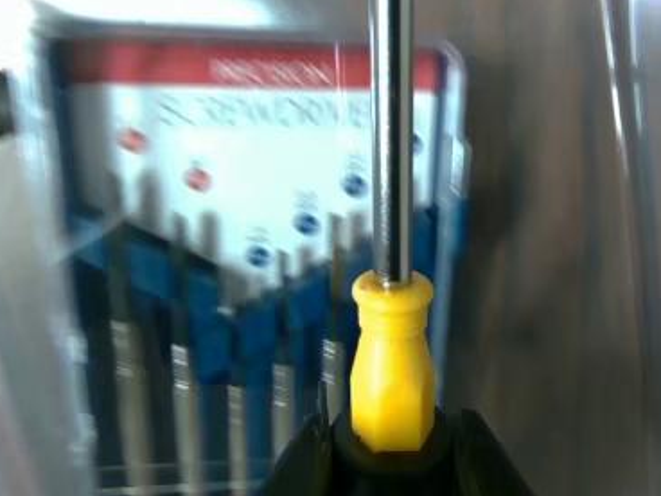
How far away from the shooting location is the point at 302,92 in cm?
10.9

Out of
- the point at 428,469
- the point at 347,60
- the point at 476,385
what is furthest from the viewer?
the point at 476,385

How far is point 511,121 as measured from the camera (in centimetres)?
12.1

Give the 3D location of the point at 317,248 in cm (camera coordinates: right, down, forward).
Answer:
(-0.2, 0.0, 11.4)

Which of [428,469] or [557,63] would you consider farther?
[557,63]

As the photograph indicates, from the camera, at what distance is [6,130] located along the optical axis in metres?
0.138

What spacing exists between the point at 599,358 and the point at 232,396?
0.271 feet

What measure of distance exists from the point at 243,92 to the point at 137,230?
0.034m

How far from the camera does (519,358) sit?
0.435 feet

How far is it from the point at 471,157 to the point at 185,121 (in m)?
0.059

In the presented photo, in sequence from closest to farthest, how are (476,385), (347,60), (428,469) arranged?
(428,469) < (347,60) < (476,385)

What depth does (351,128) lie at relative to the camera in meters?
0.110

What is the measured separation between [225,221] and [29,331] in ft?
0.243

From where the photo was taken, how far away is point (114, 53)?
11.3 centimetres

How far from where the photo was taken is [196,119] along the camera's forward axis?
0.111 meters

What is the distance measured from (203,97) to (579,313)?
92 millimetres

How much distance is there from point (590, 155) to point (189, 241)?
0.085 meters

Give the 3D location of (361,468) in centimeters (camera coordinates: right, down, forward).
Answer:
(0.4, 2.8, 7.3)

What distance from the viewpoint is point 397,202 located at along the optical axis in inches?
2.86

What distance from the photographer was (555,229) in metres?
0.125

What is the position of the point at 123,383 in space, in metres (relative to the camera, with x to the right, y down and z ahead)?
(-0.043, 0.029, 0.127)

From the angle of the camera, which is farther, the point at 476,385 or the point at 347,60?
the point at 476,385

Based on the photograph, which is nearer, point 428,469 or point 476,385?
point 428,469
